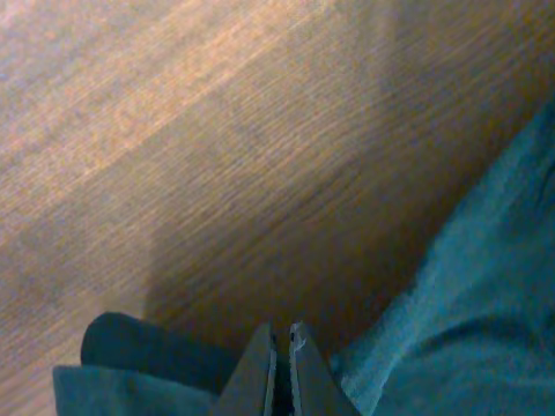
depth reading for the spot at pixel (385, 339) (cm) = 19.7
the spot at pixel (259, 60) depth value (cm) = 23.1
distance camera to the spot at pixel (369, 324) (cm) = 21.0
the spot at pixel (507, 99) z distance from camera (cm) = 21.7
